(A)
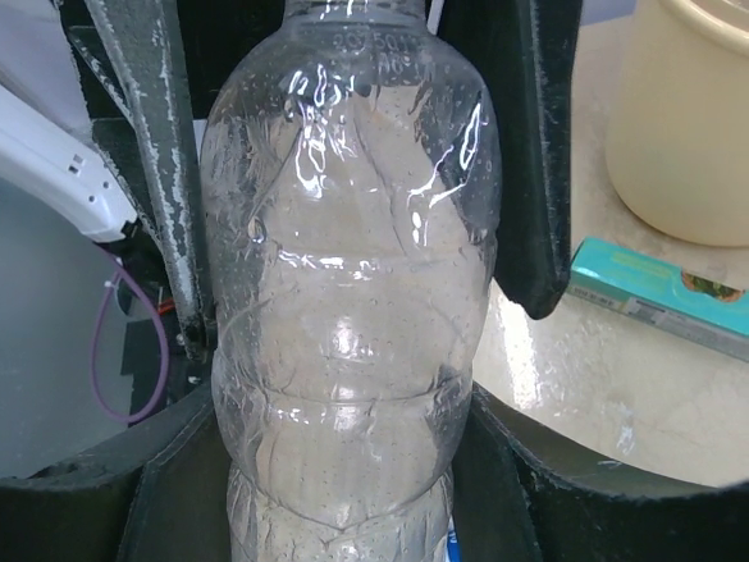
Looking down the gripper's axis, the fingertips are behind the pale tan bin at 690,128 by 9.9 inches.
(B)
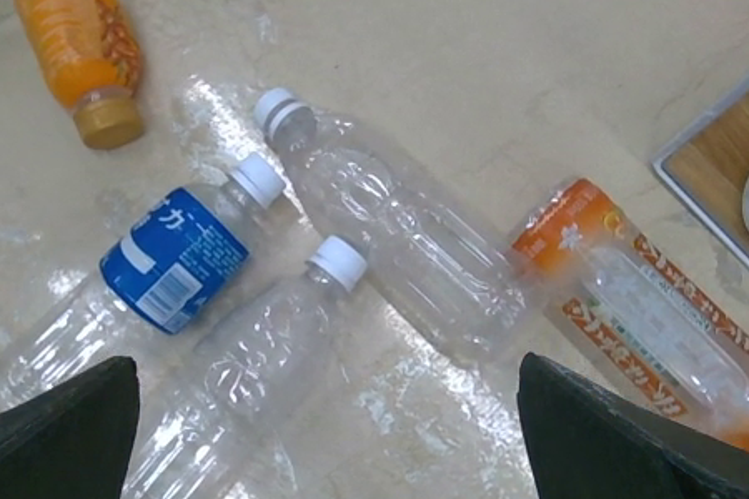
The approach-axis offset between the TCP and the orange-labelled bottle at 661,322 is 4.8 inches.
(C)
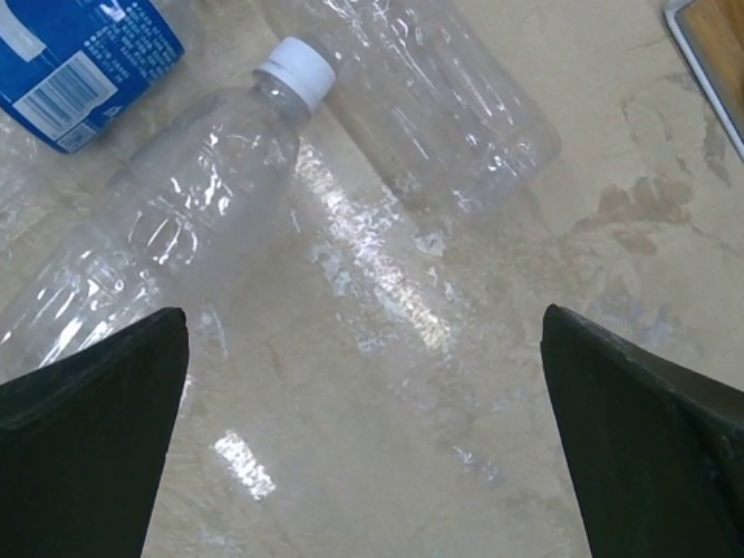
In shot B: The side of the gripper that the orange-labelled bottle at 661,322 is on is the right.
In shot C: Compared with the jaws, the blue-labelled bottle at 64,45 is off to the left.
